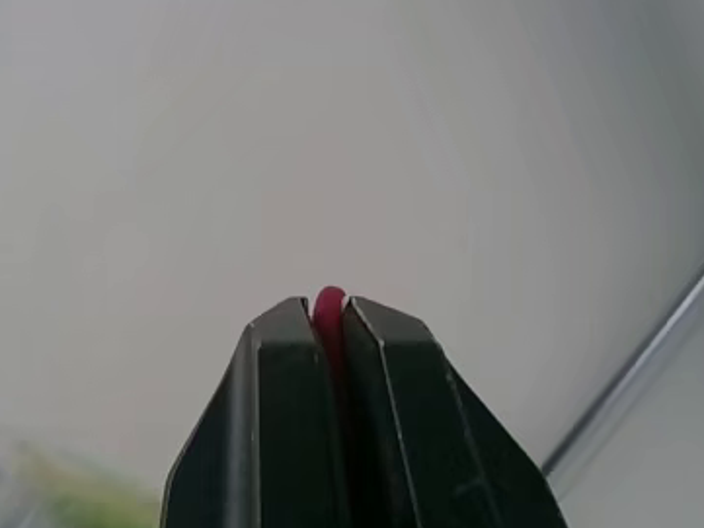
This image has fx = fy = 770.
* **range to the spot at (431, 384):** 0.074 m
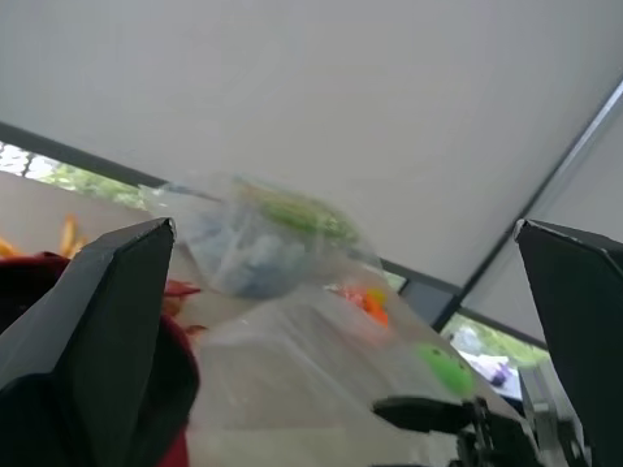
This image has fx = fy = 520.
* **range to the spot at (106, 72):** 0.753 m
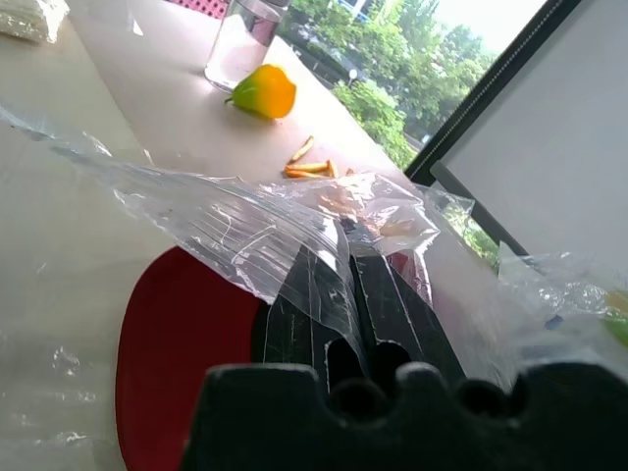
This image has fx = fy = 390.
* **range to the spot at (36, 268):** 0.211 m
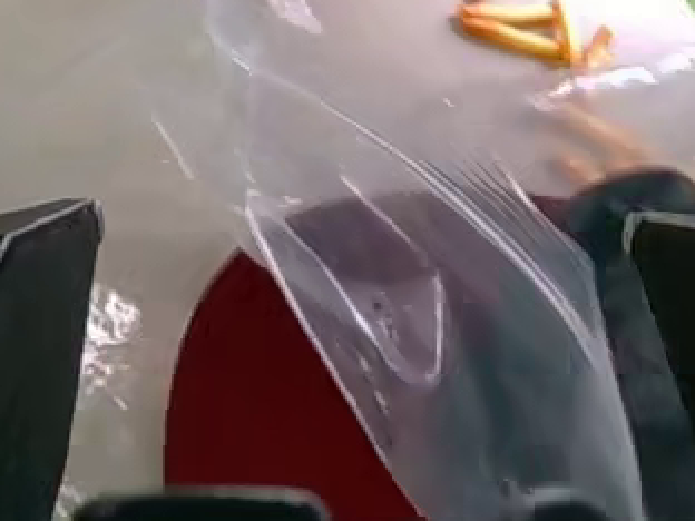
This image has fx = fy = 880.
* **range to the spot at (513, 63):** 0.420 m
